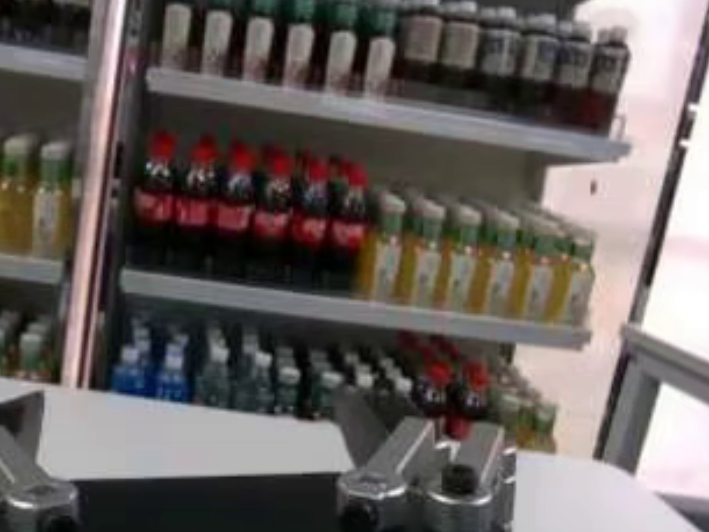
Estimate the distance between the camera and the surface at 105,180.
119 cm

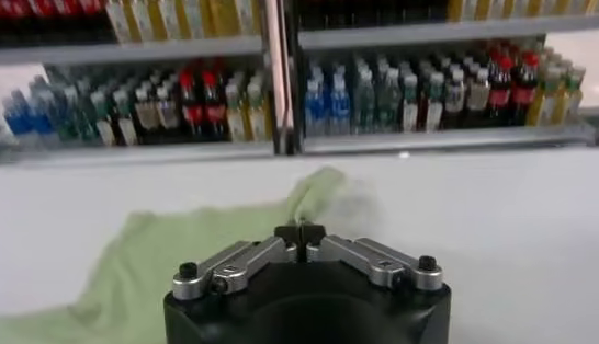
Estimate the distance between the camera and the surface at 539,78.
106 cm

